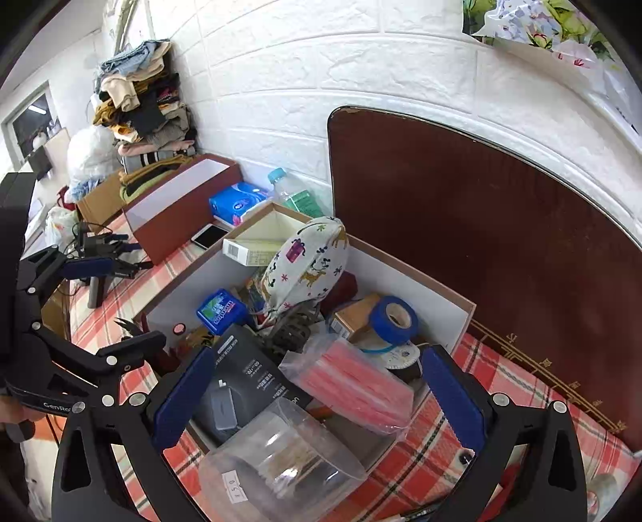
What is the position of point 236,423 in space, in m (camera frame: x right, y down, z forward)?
(-0.073, 0.132, 0.182)

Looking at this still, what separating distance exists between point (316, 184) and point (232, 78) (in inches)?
10.60

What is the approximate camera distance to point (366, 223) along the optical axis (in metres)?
0.34

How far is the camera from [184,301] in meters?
0.31

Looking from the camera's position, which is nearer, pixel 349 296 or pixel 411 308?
pixel 411 308

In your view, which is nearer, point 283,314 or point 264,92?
point 283,314

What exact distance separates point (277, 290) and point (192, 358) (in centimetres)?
16.7

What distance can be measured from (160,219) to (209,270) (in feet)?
0.78

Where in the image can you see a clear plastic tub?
(281, 462)

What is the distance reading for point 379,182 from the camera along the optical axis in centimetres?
28.1

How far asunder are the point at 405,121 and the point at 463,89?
0.07m

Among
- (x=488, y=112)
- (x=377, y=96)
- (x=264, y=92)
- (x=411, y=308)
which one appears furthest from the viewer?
(x=264, y=92)

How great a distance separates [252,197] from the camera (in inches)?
18.77

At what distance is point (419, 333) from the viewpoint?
0.29 meters

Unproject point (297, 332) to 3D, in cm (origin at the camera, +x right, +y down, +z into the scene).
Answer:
(-2.2, 6.1, 25.6)

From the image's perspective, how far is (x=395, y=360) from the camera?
9.33 inches

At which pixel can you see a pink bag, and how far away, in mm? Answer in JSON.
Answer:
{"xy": [353, 386], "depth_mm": 177}

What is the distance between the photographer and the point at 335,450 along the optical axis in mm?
167

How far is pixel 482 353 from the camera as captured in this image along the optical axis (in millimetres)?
274
